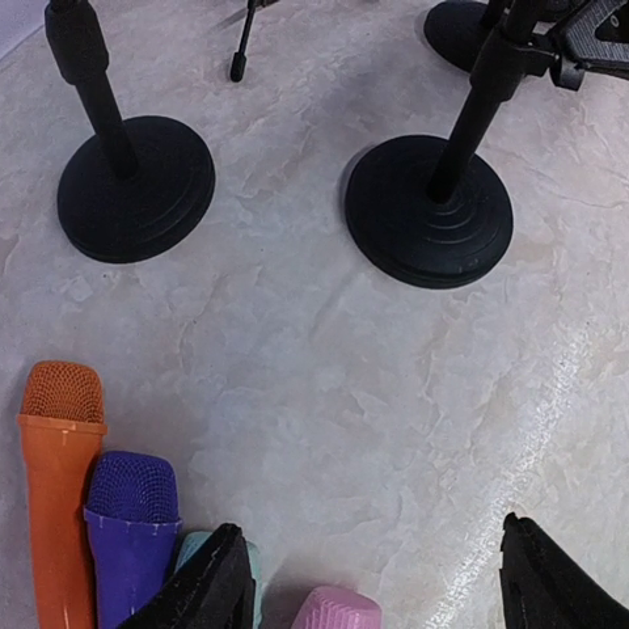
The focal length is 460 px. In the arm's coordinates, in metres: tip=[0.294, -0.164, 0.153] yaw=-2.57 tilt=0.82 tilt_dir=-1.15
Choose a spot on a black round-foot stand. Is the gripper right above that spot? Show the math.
Black round-foot stand: pixel (426, 243)
Spot straight below the gripper: (333, 508)
Offset right in the image ≈ 0.055 m
Offset up in the image ≈ 0.152 m
Image right, in the arm's axes = (cos(yaw), sin(yaw)) = (cos(-2.57), sin(-2.57)) = (-0.841, -0.541)
Image up, in the arm's axes = (-sin(yaw), cos(yaw)) = (0.541, -0.841)
Move = offset right · image right + offset up · image up = 0.055 · (-0.841, -0.541) + 0.152 · (0.541, -0.841) = (0.036, -0.158) m
Goal = tip + move = (0.294, -0.164) + (0.036, -0.158) = (0.330, -0.322) m
Length of the move = √(0.036² + (-0.158)²) = 0.162 m
Lined up (within 0.02 m)? 0.162 ≥ 0.02, so no
